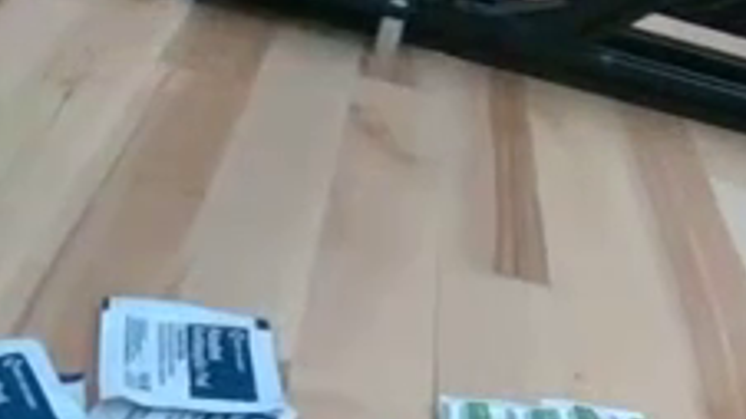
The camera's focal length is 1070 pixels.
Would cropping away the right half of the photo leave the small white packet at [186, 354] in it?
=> yes
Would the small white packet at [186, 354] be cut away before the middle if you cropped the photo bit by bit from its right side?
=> no
